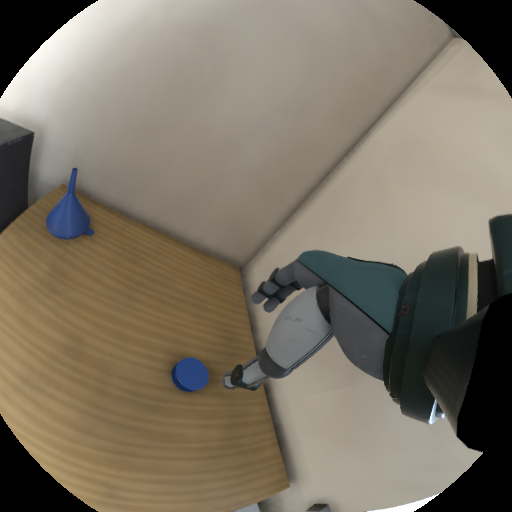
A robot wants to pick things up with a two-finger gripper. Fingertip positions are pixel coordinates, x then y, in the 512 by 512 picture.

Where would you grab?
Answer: [[175, 356], [201, 394]]

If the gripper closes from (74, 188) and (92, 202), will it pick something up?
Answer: Yes

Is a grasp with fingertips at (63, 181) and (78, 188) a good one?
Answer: Yes

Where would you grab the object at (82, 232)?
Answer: [[60, 196], [77, 178]]

